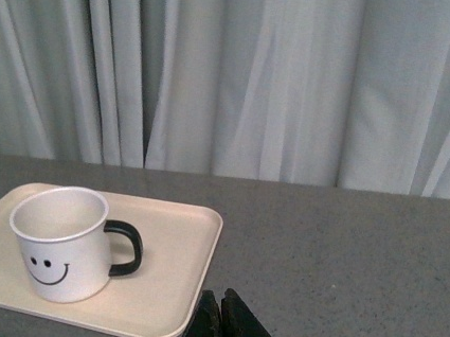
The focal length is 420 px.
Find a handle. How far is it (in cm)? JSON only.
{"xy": [113, 226], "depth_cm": 40.8}
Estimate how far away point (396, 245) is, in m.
0.51
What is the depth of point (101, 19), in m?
0.57
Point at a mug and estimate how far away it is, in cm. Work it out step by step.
Position in the image: (61, 224)
Edge pixels: (60, 187), (97, 292)
Size in pixels = √((97 − 60)² + (292 − 187)²) = 111 px
True size ≈ 11.6 cm
Distance from the camera = focal length × true size / size in pixels = 420 × 11.6 / 111 = 43.9 cm
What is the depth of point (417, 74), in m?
0.49
